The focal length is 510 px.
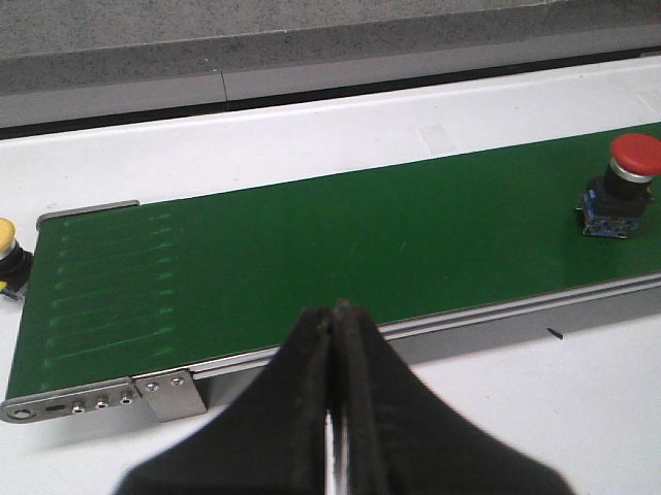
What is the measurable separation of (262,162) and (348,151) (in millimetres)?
94

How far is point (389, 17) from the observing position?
21.53 inches

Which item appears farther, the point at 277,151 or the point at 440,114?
the point at 440,114

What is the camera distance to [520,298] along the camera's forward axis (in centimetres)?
35.1

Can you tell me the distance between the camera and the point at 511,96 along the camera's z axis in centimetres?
61.2

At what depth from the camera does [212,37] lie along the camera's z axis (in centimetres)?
52.3

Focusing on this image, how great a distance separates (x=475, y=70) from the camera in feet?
2.080

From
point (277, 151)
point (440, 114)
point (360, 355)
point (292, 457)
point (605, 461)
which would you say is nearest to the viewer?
point (292, 457)

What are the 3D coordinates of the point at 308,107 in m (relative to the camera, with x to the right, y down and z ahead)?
(-0.027, -0.139, 0.602)

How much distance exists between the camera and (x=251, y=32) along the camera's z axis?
20.85 inches

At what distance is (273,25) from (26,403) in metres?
0.413

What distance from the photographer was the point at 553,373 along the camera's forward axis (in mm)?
389

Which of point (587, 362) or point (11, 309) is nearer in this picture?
point (587, 362)

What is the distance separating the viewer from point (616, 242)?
37.9 centimetres

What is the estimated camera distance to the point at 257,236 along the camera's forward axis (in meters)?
0.389

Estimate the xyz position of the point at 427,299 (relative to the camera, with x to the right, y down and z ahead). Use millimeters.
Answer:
(66, 52, 351)

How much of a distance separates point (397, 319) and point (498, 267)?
87 millimetres

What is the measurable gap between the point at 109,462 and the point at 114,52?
0.381 metres

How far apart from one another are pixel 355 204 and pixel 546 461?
8.97 inches

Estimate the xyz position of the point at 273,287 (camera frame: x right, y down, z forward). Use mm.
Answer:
(-41, 44, 359)

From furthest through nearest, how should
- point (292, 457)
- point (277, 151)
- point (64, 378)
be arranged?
point (277, 151) → point (64, 378) → point (292, 457)

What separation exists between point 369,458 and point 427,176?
0.378m

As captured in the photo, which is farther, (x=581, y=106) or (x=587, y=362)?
(x=581, y=106)
